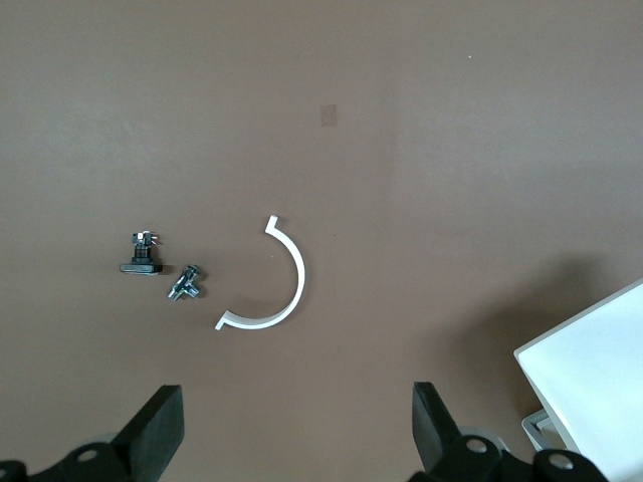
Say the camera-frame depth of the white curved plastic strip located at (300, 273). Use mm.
It's about 589 millimetres away.

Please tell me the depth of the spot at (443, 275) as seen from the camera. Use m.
I'd estimate 0.591 metres.

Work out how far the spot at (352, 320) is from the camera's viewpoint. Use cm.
The camera is 60.4 centimetres from the spot at (352, 320).

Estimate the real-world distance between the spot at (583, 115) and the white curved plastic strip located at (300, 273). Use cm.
It comes to 46.8 centimetres.

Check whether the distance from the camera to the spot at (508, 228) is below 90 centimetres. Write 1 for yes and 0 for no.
1

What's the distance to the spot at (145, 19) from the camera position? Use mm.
549 millimetres from the camera.

